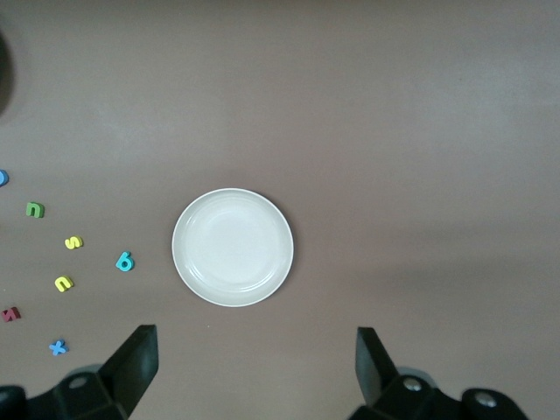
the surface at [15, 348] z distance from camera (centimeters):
62.1
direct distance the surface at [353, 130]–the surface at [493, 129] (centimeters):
22.3
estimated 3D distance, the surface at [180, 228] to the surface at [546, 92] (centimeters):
61.8
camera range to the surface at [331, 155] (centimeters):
54.9
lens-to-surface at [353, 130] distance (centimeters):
54.3
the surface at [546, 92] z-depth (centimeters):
52.4
